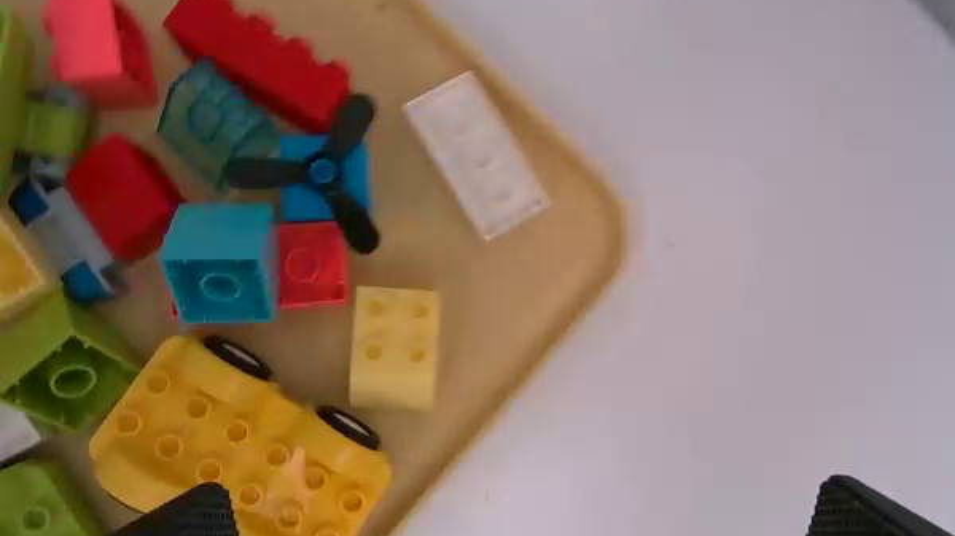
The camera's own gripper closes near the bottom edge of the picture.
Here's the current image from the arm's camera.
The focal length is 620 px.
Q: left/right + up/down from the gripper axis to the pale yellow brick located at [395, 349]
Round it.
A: Left 2 inches / down 2 inches
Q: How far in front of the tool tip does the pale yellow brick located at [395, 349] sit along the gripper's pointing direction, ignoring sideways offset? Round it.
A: About 5 inches
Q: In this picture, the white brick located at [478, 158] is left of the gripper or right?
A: Left
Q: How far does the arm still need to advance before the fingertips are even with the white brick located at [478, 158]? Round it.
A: About 7 inches
